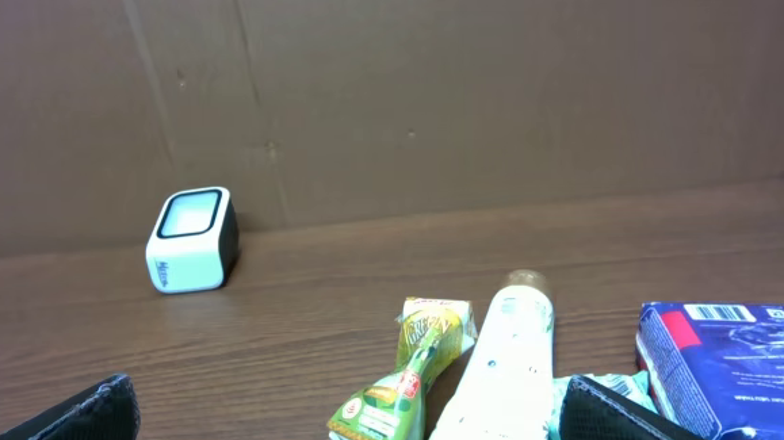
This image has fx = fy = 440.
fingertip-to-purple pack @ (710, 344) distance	270 millimeters.
